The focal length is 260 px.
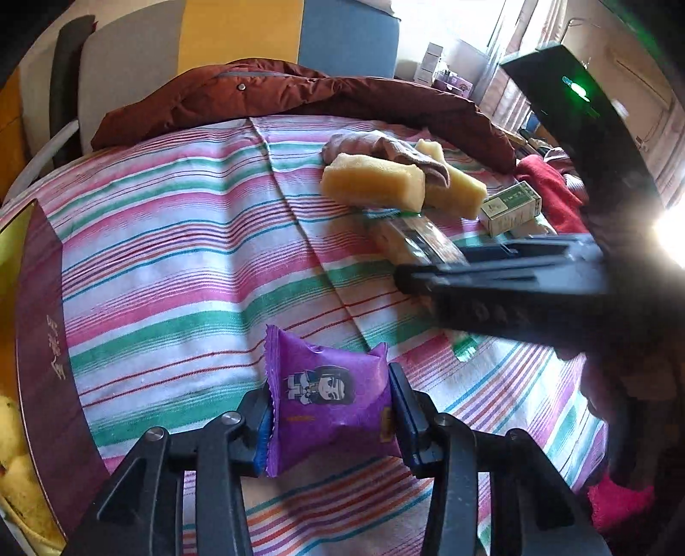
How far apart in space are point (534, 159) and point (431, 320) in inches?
18.36

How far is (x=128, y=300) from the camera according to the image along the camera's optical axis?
0.394 ft

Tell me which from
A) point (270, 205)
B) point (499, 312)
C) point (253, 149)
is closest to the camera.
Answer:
point (499, 312)

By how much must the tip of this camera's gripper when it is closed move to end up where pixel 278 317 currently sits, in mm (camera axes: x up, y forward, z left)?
(25, 6, 31)

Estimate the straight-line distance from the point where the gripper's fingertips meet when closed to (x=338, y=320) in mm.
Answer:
25

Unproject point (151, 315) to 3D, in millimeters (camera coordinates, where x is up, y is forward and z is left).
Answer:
(-9, 120, 102)

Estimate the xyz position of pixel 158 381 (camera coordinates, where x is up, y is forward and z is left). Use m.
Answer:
(-0.040, 0.102, 0.087)

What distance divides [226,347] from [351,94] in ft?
1.310

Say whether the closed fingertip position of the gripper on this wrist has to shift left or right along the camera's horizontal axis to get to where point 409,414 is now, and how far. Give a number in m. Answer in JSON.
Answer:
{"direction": "right", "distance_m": 0.025}

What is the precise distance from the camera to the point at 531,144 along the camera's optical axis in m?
1.124

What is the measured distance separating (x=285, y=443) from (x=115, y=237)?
0.607 feet

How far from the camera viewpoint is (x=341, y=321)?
0.457 ft

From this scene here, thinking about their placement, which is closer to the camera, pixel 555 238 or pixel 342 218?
pixel 555 238

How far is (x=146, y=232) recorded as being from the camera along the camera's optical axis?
148 mm

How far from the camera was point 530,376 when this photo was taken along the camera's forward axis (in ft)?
0.479

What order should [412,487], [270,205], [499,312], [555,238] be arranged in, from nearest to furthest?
[499,312]
[412,487]
[555,238]
[270,205]

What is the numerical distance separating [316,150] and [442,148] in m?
0.245

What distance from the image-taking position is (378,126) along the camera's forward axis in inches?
13.60

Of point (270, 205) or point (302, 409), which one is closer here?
point (302, 409)

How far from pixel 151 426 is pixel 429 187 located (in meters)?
0.233

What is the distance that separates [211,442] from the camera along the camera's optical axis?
6.3cm

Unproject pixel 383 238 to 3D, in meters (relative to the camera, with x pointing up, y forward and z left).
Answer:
(0.040, 0.173, -0.031)

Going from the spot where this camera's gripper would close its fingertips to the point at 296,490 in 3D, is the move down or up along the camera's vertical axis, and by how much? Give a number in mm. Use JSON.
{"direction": "down", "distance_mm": 50}

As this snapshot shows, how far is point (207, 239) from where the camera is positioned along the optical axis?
16.0cm

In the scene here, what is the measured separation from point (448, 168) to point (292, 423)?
8.47 inches

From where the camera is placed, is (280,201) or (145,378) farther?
(280,201)

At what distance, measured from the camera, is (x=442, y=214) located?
233 mm
